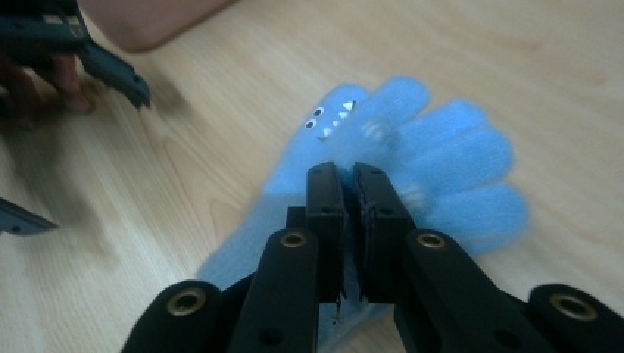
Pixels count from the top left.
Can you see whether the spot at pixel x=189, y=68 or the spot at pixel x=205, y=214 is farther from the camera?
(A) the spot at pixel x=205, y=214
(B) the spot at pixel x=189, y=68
(B)

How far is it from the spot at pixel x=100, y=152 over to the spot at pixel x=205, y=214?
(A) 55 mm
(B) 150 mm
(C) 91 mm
(C)

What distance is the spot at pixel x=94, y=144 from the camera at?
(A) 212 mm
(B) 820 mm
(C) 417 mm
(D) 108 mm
(A)

